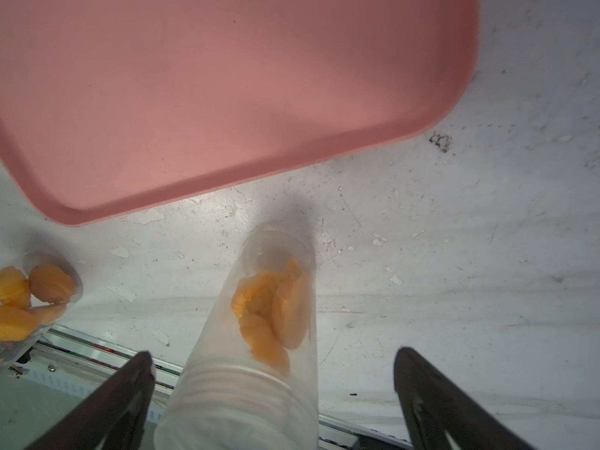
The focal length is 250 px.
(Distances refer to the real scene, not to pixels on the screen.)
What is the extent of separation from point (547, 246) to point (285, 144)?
0.186m

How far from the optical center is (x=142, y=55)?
138 mm

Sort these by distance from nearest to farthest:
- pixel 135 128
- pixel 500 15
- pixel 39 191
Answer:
pixel 500 15
pixel 135 128
pixel 39 191

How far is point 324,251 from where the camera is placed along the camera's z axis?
0.198m

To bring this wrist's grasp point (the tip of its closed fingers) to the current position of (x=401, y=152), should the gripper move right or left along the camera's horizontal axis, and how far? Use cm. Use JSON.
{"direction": "right", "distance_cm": 7.2}

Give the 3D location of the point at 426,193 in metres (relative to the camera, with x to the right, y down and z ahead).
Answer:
(0.081, -0.019, 0.175)

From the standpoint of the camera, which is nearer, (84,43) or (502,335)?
(84,43)

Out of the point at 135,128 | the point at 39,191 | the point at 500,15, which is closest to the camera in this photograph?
the point at 500,15

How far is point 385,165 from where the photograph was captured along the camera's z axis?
168 mm

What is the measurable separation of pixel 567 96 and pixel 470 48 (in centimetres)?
6.5

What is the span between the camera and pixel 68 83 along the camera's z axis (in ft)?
0.477

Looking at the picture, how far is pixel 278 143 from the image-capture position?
159mm

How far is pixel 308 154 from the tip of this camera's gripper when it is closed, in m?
0.111

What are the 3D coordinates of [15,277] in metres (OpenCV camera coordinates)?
(-0.240, 0.042, 0.186)

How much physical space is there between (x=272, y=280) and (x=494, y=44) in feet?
0.553

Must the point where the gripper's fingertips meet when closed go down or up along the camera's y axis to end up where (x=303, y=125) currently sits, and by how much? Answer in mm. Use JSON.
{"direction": "up", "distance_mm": 105}

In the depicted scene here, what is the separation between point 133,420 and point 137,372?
0.045ft

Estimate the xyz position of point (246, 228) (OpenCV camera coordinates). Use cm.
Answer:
(-4.2, 0.3, 19.2)

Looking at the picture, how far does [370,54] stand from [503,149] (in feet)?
0.313

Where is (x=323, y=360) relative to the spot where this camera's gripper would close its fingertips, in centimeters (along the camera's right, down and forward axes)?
(3.1, 7.4, 15.6)

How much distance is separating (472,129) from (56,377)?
505 mm

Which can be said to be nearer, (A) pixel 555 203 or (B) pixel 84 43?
(B) pixel 84 43

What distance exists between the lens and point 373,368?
25.2 centimetres

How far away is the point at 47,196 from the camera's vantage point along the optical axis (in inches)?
7.11

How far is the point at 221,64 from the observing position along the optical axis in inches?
5.51

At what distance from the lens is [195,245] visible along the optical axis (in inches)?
7.91

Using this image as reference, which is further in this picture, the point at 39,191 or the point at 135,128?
the point at 39,191
